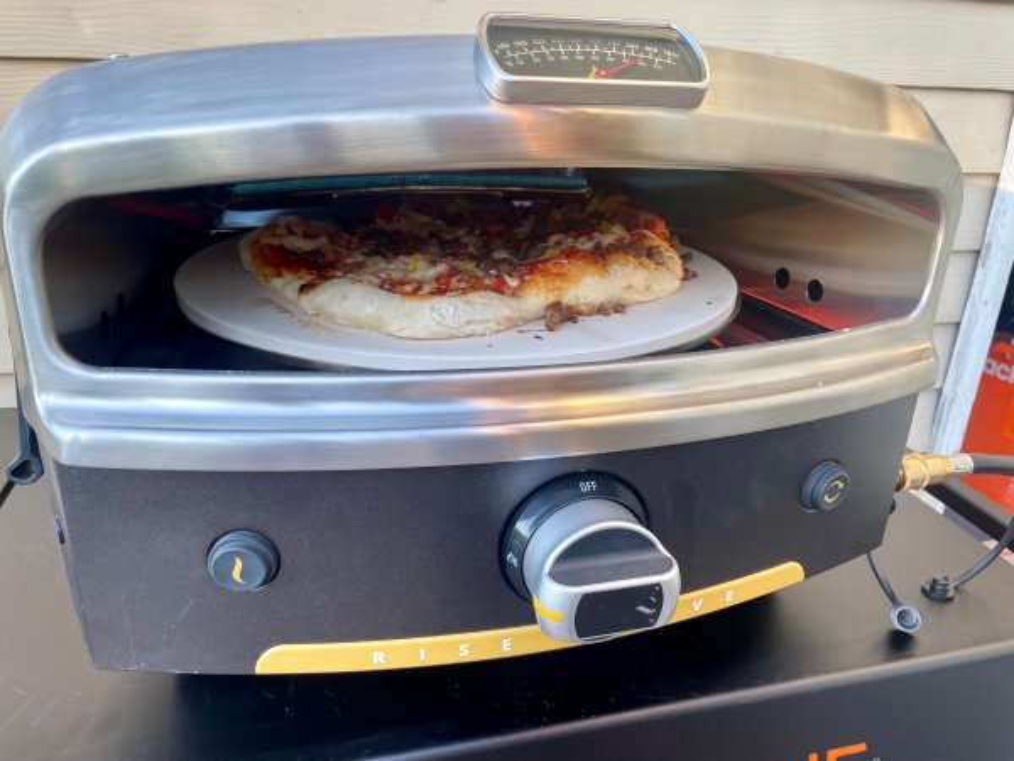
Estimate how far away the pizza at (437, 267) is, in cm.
64.7
